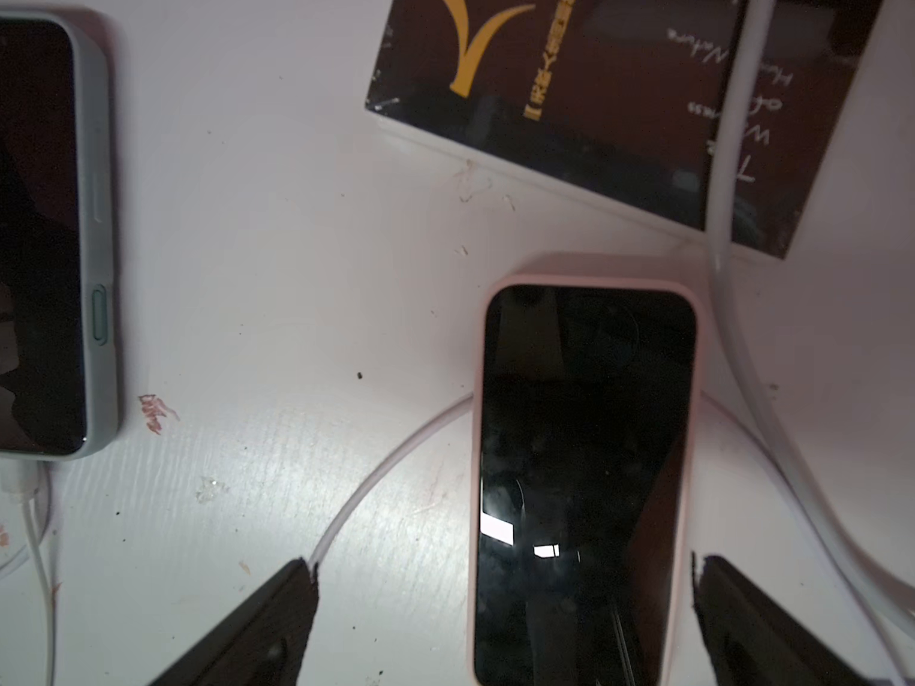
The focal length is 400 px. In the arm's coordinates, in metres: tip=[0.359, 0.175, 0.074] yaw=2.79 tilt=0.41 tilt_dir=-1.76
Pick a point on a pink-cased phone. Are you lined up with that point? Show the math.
Pink-cased phone: pixel (584, 492)
Going straight down, the gripper lands at: (510, 497)
Error right in the picture ≈ 0.027 m
Error up in the picture ≈ 0.002 m
Picture right, in the arm's axes = (cos(yaw), sin(yaw)) = (cos(2.79), sin(2.79)) = (-0.939, 0.344)
Picture up, in the arm's axes = (-sin(yaw), cos(yaw)) = (-0.344, -0.939)
Move = error right × picture right + error up × picture up = 0.027 × (-0.939, 0.344) + 0.002 × (-0.344, -0.939) = (-0.026, 0.007) m
New position = tip + move = (0.359, 0.175) + (-0.026, 0.007) = (0.333, 0.182) m
Distance to move = √((-0.026)² + 0.007²) = 0.027 m
Lined up (within 0.02 m)? 0.027 ≥ 0.02, so no
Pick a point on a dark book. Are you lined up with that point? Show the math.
Dark book: pixel (584, 93)
Going straight down, the gripper lands at: (510, 497)
Error right in the picture ≈ 0.023 m
Error up in the picture ≈ 0.126 m
Picture right, in the arm's axes = (cos(yaw), sin(yaw)) = (cos(2.79), sin(2.79)) = (-0.939, 0.344)
Picture up, in the arm's axes = (-sin(yaw), cos(yaw)) = (-0.344, -0.939)
Move = error right × picture right + error up × picture up = 0.023 × (-0.939, 0.344) + 0.126 × (-0.344, -0.939) = (-0.065, -0.110) m
New position = tip + move = (0.359, 0.175) + (-0.065, -0.110) = (0.294, 0.065) m
Distance to move = √((-0.065)² + (-0.110)²) = 0.128 m
Lined up (within 0.02 m)? 0.128 ≥ 0.02, so no
